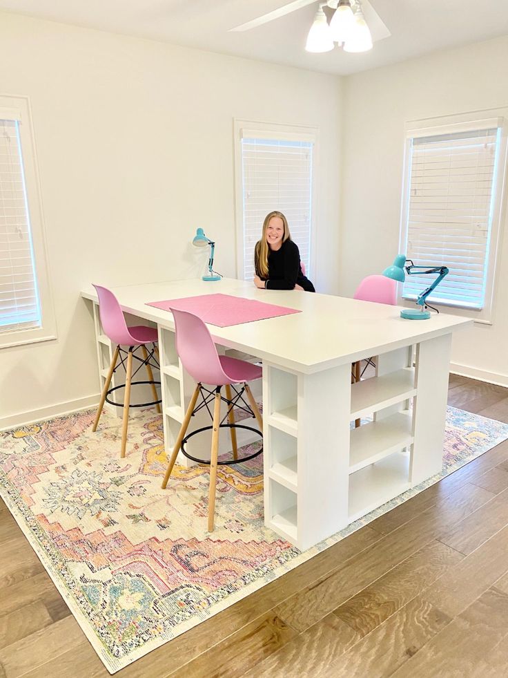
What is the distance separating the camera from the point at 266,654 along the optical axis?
66.3 inches

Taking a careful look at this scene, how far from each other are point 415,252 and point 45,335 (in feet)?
9.87

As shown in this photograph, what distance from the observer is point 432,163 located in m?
4.20

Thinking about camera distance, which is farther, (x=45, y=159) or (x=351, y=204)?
(x=351, y=204)

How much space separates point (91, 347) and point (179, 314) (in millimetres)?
1655

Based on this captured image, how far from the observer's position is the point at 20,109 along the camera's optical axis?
3.15 metres

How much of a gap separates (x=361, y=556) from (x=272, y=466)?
0.50 m

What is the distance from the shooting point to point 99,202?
354cm

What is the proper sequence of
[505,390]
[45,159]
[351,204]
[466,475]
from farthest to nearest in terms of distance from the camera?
[351,204] > [505,390] > [45,159] > [466,475]

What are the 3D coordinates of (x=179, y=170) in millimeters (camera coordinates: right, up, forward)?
(-547, 1231, 3855)

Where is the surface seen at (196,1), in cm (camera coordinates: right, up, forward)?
(-31, 184, 288)

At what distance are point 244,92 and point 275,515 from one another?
3204mm

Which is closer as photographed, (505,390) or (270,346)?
(270,346)

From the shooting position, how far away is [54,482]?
2738 millimetres

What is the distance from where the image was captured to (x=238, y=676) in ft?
5.27

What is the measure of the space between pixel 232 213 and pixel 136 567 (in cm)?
286

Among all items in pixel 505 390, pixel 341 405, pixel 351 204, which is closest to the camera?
pixel 341 405

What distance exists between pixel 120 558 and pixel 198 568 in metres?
0.33

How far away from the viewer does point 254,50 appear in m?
3.81

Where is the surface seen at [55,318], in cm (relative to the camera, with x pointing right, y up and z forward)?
(-132, 13, 352)

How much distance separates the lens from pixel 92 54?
11.0ft

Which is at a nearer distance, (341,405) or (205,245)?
(341,405)

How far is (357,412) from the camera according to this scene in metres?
2.25
